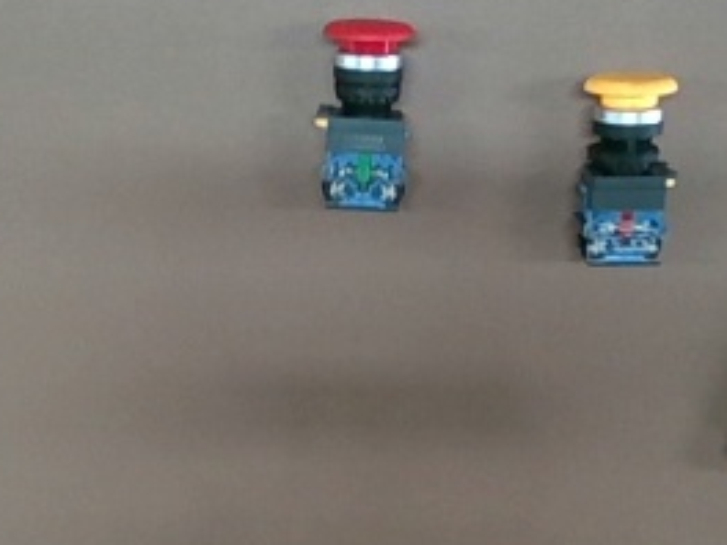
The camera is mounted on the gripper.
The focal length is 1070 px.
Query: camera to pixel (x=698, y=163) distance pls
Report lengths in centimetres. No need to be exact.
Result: Depth: 48 cm.
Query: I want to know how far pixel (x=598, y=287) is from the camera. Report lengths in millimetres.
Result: Looks like 500 mm.
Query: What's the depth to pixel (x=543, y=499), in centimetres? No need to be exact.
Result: Depth: 53 cm.
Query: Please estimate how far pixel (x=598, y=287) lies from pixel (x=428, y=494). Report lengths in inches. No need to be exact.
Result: Looks like 5 in.
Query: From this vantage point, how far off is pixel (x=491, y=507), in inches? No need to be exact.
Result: I'd estimate 21 in.
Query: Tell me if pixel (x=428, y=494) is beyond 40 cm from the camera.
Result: yes
